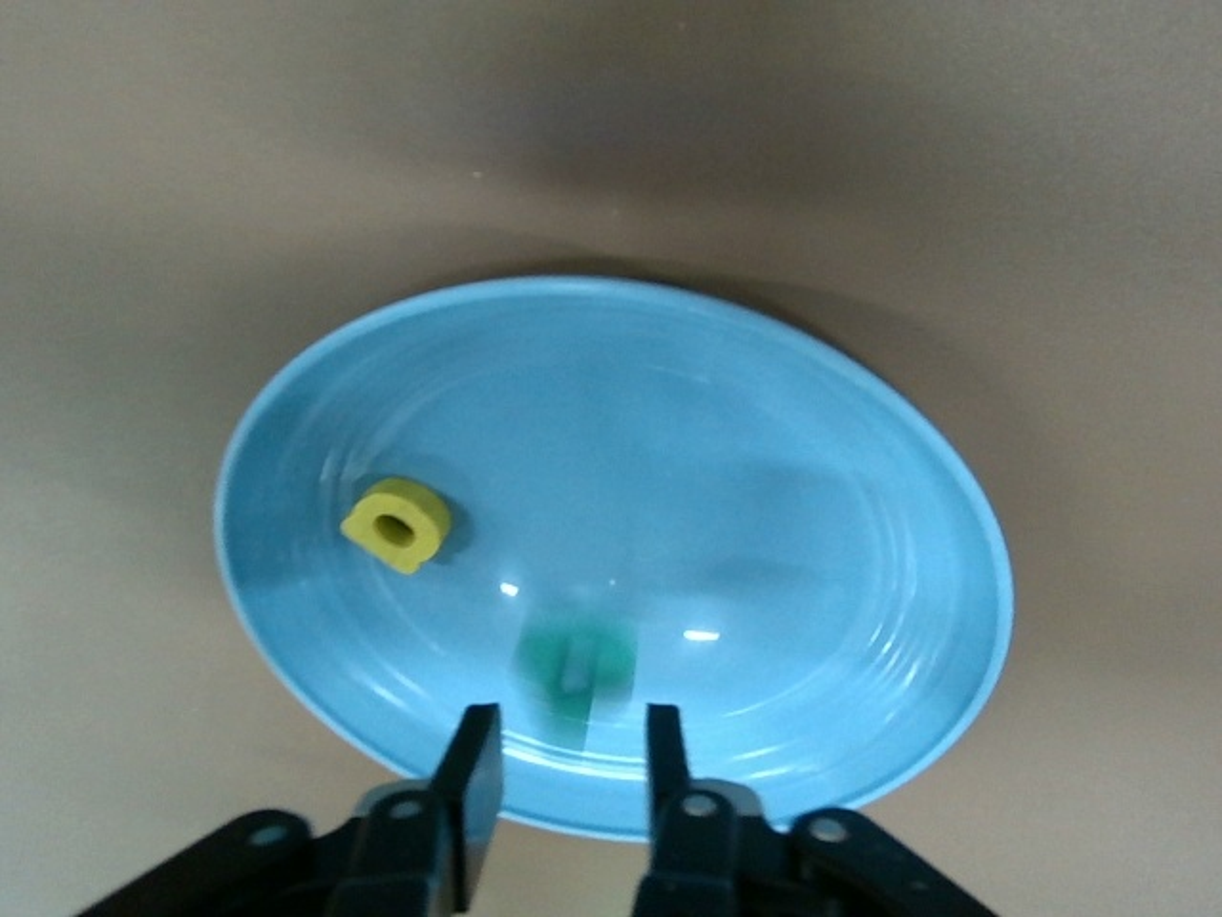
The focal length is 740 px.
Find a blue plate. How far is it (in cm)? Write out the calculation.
Location: (802, 480)
Endpoints: (216, 489), (1010, 629)
Span in pixels = sqrt((1010 - 216)^2 + (629 - 489)^2) = 806 px
Physical span ≈ 18.7 cm
Distance = focal length * physical span / span in pixels = 740 * 18.7 / 806 = 17.2 cm
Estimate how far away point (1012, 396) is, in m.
0.16
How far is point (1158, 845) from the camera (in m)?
0.25
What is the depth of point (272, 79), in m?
0.14
